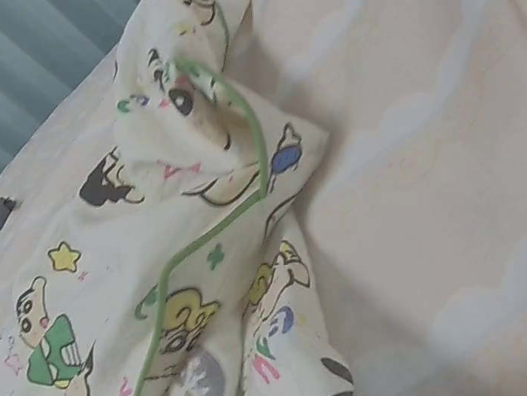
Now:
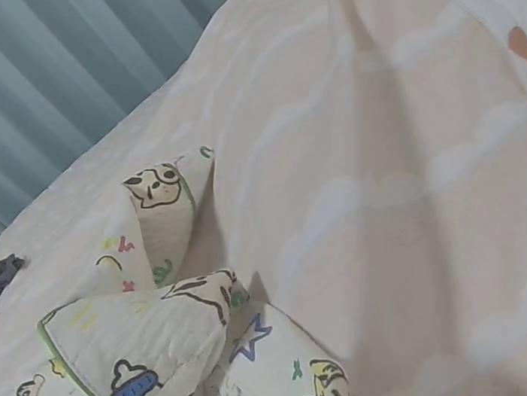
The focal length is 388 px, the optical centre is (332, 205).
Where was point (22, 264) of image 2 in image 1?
[15, 205]
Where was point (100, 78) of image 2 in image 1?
[77, 22]
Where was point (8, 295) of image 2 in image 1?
[2, 237]
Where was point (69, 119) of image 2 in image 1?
[48, 69]
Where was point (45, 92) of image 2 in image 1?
[20, 43]
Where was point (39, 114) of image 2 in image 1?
[16, 67]
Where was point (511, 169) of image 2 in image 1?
out of view
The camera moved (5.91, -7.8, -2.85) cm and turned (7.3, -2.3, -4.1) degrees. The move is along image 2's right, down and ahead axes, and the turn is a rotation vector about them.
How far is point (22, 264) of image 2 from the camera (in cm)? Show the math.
Same point in image 1: (15, 205)
Lens distortion: too large to triangulate
Depth ≈ 64.3 cm
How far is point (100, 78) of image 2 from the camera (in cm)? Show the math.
Same point in image 1: (77, 22)
Lens distortion: too large to triangulate
Depth ≈ 126.5 cm
